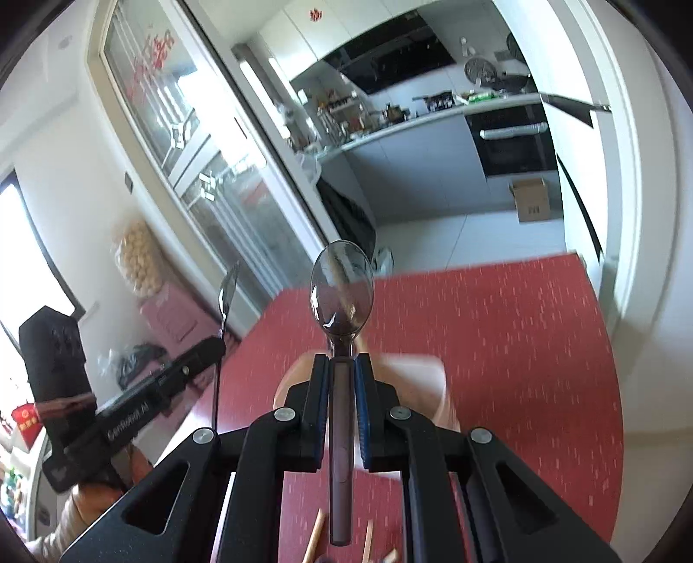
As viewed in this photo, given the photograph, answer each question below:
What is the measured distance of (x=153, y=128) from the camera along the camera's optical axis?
67.1cm

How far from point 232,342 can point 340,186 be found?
1407 mm

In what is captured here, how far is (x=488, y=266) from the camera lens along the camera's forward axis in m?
0.43

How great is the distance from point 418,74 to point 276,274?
6.472 ft

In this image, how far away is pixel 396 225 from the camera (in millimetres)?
2145

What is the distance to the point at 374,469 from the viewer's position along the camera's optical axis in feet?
0.22

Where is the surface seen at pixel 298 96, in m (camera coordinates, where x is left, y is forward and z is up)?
(0.365, 1.860, 1.768)

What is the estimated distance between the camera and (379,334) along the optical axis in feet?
1.44

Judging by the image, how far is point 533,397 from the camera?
0.22 m

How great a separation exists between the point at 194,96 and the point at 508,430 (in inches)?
35.22

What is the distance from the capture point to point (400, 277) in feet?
1.77

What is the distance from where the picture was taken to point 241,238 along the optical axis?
83.8 cm

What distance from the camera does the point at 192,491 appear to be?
0.04 meters

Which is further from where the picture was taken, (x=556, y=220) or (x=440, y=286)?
(x=556, y=220)

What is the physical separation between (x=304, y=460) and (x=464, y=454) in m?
0.05

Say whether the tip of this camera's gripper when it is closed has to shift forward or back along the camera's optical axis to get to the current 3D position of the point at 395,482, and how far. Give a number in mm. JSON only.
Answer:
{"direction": "forward", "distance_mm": 103}

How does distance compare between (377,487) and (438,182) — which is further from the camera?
(438,182)

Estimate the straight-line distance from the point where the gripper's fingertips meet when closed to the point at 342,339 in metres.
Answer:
0.02

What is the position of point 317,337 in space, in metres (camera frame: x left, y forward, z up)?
(0.043, 0.516, -0.081)

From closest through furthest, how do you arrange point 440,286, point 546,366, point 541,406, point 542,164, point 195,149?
1. point 541,406
2. point 546,366
3. point 440,286
4. point 195,149
5. point 542,164

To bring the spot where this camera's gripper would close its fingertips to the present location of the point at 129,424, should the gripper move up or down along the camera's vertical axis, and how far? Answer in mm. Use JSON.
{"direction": "down", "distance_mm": 31}

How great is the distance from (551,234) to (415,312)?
1.34 meters

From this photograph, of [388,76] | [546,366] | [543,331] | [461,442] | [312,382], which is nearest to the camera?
[461,442]

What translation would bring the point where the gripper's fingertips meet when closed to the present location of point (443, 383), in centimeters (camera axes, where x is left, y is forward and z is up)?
(-7.3, 4.4, -2.7)

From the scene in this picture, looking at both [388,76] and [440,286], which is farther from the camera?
[388,76]

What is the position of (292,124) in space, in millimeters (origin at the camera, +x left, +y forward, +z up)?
(424, 2033, 1547)

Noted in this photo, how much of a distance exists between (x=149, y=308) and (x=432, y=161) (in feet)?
6.54
